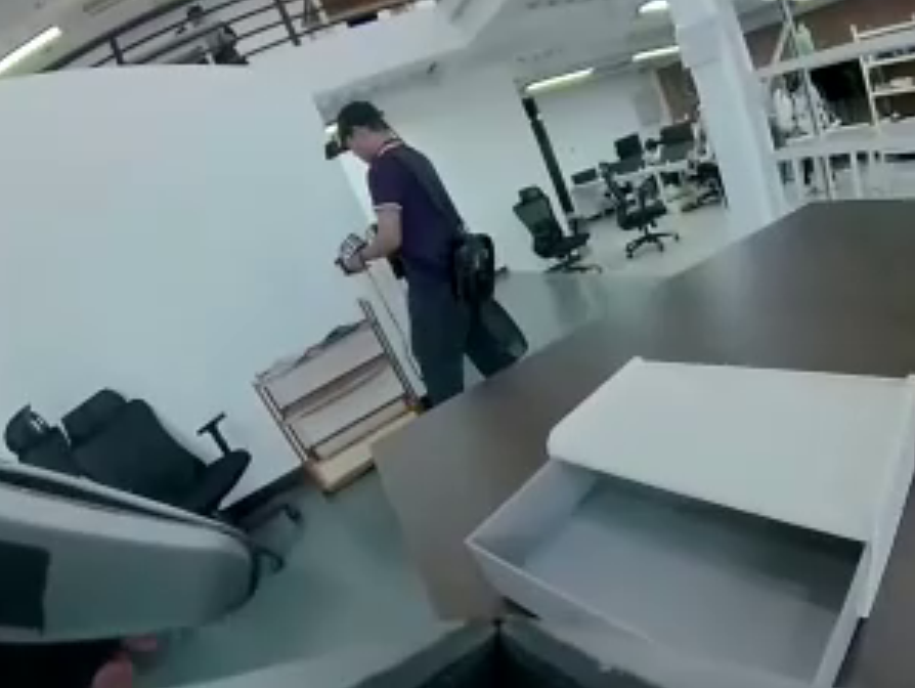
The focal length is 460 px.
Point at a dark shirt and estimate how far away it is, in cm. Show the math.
Pixel: (400, 173)
Opposite edges: (387, 152), (451, 279)
Apparent span = √((451 - 387)² + (279 - 152)²) = 142 px
Real span ≈ 50.1 cm
Distance = focal length × real span / apparent span = 460 × 50.1 / 142 = 162.3 cm
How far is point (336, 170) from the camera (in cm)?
246.7
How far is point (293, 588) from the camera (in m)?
1.850
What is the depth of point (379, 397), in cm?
268.4
